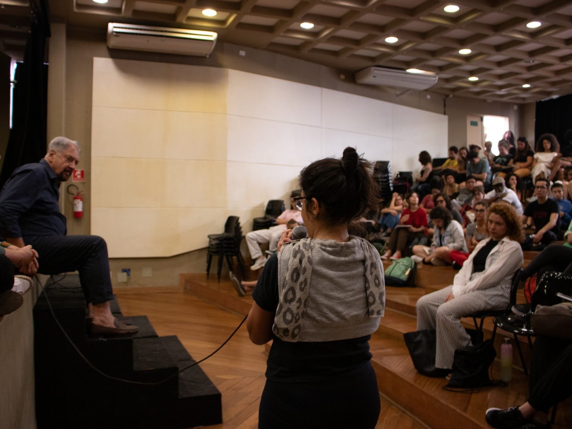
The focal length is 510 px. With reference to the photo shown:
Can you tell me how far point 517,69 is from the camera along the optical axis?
28.9 ft

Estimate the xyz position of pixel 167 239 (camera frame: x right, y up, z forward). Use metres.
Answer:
(-1.66, -0.34, 7.06)

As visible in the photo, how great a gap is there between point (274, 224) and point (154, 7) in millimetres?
3236

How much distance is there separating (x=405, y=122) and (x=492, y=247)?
21.1 ft

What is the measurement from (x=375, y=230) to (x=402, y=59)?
289 cm

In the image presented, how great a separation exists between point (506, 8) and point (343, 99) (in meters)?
3.09

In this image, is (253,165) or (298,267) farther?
(253,165)

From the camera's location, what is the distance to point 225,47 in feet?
24.1

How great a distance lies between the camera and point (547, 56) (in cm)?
808

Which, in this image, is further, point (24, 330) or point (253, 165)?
point (253, 165)

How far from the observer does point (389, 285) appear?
5.72 metres

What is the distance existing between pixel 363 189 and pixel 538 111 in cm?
1170

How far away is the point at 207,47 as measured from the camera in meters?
6.76

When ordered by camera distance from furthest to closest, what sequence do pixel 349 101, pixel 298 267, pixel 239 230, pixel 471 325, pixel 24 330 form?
pixel 349 101
pixel 239 230
pixel 471 325
pixel 24 330
pixel 298 267

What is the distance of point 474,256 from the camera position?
3.63m

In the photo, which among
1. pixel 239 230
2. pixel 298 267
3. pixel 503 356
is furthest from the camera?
pixel 239 230

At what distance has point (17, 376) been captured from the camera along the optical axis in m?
2.07

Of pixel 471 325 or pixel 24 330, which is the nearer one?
pixel 24 330

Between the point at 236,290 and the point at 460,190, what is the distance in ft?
13.4

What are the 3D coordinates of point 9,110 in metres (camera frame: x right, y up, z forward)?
(-4.85, 1.82, 8.74)

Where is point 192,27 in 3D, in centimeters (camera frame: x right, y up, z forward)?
(-125, 250, 673)

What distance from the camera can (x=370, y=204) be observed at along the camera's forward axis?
4.27ft

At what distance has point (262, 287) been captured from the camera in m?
1.21
